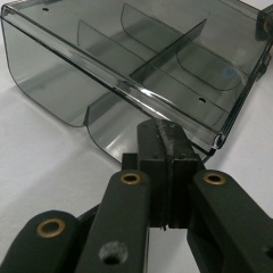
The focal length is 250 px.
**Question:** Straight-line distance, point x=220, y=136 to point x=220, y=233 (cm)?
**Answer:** That's roughly 4.5cm.

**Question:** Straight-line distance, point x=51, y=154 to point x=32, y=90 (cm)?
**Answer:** That's roughly 4.2cm.

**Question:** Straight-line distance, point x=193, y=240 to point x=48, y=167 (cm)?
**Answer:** That's roughly 8.4cm.

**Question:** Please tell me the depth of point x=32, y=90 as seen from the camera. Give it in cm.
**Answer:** Looks like 14.5cm.

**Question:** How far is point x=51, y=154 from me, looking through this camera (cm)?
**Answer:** It's roughly 13.3cm from the lens.

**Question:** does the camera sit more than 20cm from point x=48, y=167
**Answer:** No.

